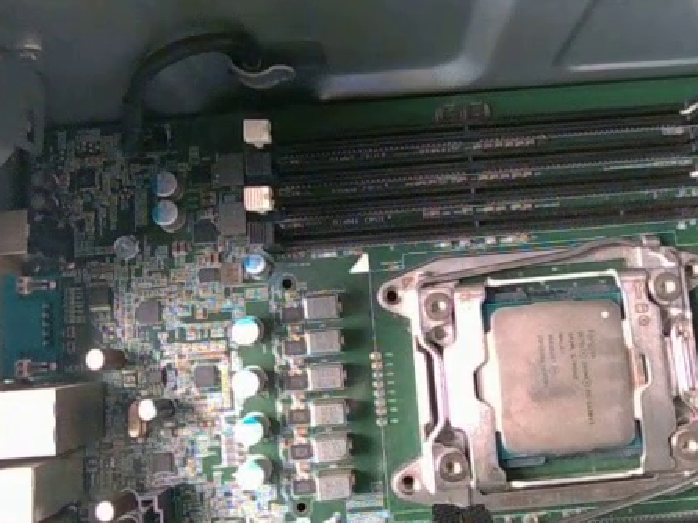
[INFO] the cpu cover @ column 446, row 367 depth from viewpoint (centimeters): 18
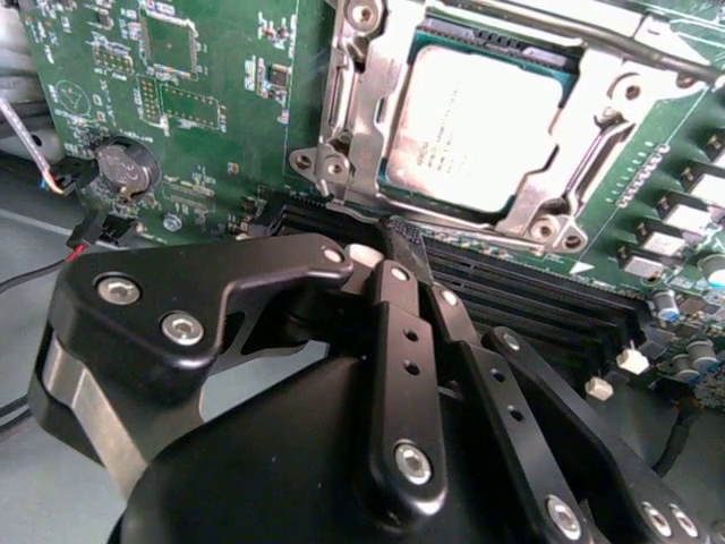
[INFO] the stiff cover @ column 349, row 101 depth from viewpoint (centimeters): 13
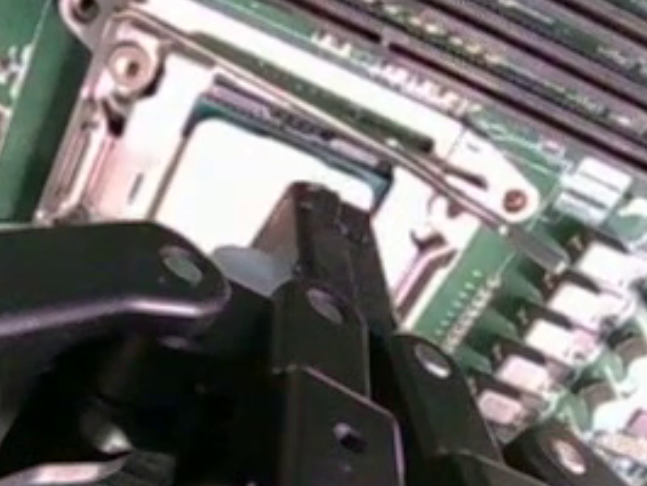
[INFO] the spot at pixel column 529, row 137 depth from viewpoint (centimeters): 20
